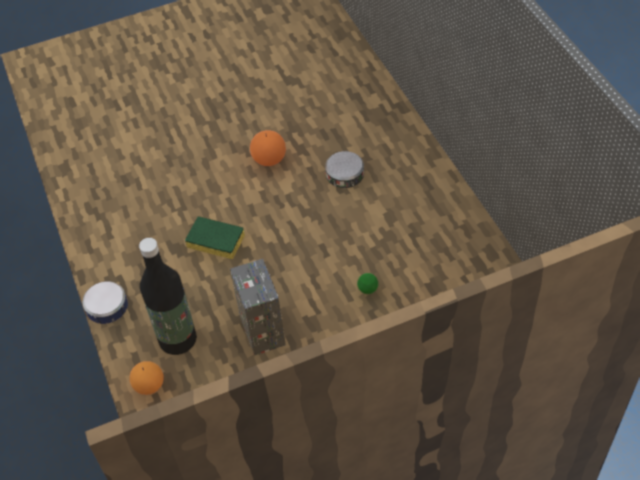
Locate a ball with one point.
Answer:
(367, 283)

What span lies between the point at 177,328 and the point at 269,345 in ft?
0.590

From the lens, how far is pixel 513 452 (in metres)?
1.721

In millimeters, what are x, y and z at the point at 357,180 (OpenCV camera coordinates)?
(82, -130, 2097)

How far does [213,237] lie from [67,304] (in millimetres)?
1202

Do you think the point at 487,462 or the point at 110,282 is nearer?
the point at 487,462

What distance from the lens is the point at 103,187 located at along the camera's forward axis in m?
2.146

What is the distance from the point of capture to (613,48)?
3.640 meters

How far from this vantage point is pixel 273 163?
6.988ft

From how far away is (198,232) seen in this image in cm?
201.8

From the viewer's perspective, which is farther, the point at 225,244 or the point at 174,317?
the point at 225,244

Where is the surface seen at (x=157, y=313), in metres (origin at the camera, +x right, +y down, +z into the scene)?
(-0.296, 0.134, 1.755)

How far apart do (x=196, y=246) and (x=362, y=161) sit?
40.9 centimetres

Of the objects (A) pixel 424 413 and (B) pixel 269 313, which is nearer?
(A) pixel 424 413

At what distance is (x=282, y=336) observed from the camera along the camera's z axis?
1.839 metres

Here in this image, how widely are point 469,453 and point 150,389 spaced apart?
1.944ft

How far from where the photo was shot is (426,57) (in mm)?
2069

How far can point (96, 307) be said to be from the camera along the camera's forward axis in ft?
6.245
